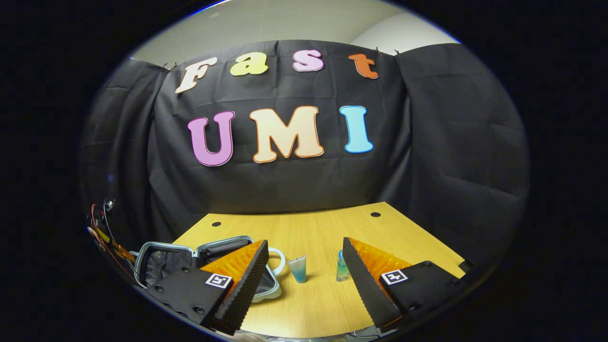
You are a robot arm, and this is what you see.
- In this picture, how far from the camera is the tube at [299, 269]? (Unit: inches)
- 13.0 in
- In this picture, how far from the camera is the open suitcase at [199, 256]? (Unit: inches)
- 14.3 in
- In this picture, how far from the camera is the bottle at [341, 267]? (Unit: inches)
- 12.5 in
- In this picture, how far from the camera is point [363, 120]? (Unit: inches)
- 32.2 in
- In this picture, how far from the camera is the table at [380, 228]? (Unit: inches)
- 24.1 in
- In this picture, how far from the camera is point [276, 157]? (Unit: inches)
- 30.2 in
